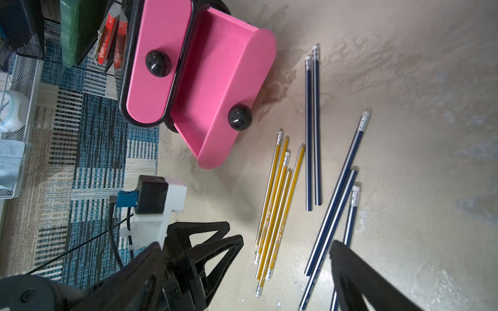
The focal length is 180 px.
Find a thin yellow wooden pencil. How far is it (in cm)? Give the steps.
Position in the image: (281, 133)
Edge pixels: (256, 252), (281, 130)
Size in pixels = √((281 - 256)² + (252 - 130)²) = 125 px
Actual size ≈ 18.6 cm
Distance from the camera = focal length × actual size / size in pixels = 180 × 18.6 / 125 = 26.8 cm
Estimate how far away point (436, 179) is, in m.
0.14
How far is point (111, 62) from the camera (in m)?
0.57
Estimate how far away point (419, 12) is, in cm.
16.1
